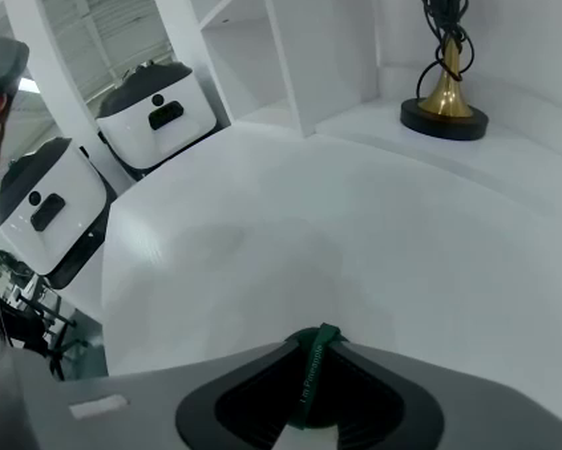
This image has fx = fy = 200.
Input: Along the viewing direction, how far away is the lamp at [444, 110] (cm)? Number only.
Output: 19.4
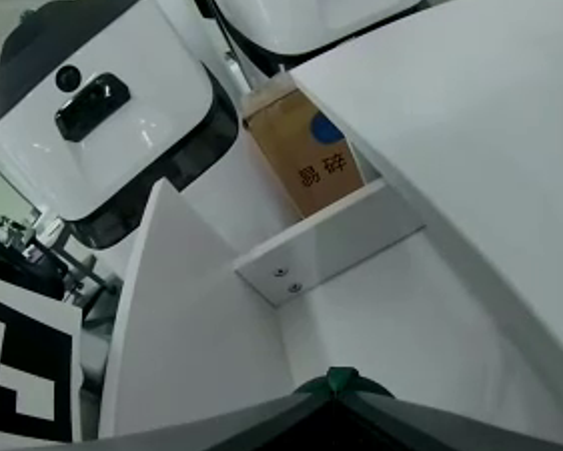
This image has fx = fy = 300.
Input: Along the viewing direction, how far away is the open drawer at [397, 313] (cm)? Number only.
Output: 25.7
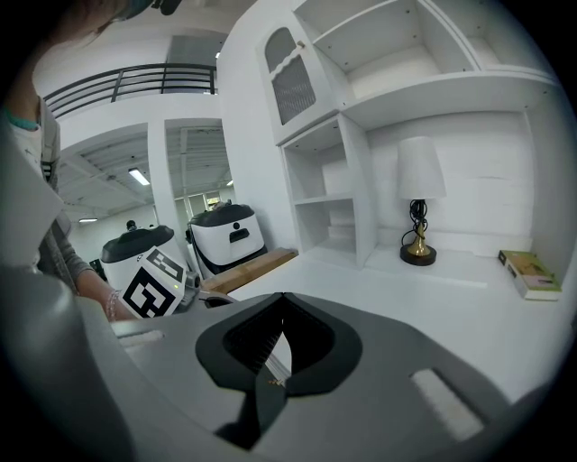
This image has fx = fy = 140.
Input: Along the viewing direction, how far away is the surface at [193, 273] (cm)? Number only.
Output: 17.8
